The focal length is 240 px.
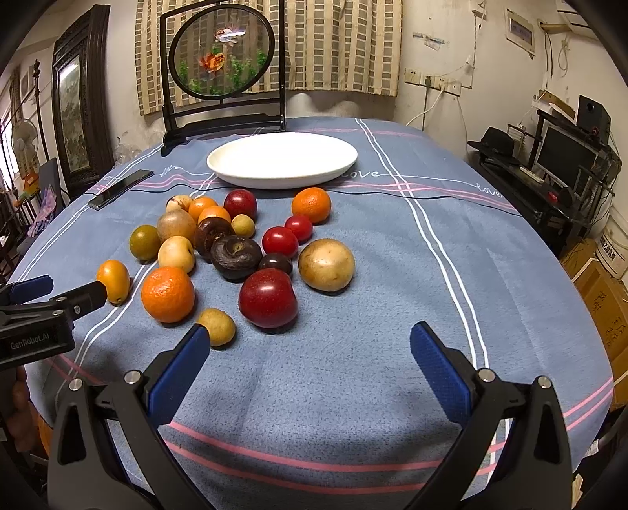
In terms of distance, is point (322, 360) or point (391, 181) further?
point (391, 181)

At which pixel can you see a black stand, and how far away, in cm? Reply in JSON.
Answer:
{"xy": [221, 59], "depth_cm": 44.9}

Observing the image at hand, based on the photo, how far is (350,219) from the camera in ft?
0.89

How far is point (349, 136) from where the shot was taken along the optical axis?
1.741 feet

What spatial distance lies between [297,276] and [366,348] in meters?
0.09

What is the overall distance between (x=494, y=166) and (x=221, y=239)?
136.4cm

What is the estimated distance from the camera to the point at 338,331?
16.8 cm

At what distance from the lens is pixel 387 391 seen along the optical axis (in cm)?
13.0

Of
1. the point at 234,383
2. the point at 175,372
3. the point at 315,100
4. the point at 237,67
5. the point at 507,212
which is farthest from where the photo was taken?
the point at 315,100

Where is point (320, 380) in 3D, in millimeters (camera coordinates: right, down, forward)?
(6, 79, 138)

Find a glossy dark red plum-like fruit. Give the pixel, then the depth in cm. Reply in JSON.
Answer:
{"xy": [268, 298], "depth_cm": 15.0}

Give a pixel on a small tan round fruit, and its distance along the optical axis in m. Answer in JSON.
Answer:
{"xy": [217, 325], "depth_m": 0.149}

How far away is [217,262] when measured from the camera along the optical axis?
7.70 inches

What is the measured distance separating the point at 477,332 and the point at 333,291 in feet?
0.42

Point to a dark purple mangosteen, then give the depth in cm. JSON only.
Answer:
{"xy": [236, 256], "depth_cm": 19.9}

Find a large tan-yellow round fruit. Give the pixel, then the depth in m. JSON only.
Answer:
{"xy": [327, 265], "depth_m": 0.184}

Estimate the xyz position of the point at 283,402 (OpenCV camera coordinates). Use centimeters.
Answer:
(-1.7, 8.9, 12.6)

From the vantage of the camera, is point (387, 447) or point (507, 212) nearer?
point (387, 447)

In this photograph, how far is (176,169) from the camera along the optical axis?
15.37 inches

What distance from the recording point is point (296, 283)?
202 mm

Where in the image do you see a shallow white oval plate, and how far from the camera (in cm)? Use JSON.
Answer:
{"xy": [282, 160], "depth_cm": 41.8}

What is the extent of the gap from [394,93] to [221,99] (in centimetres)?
80.0

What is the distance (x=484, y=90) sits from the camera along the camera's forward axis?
0.86 metres
